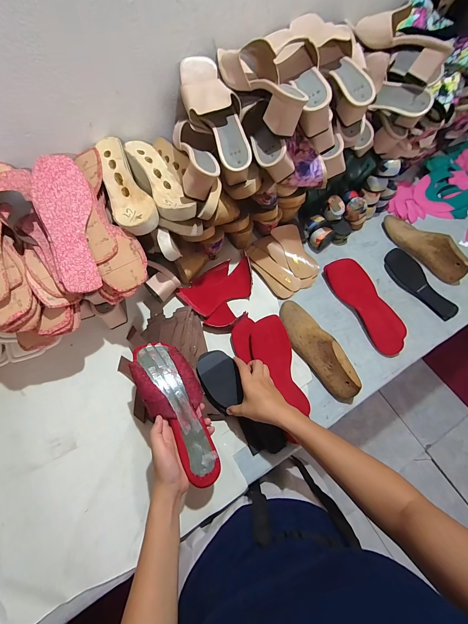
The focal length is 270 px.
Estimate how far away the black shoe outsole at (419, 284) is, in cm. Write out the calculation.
Edges: (386, 253), (451, 318)
True size ≈ 23.3 cm
Size in pixels = √((451 - 386)² + (318 - 253)²) = 92 px
Distance = focal length · true size / size in pixels = 270 · 23.3 / 92 = 68.4 cm
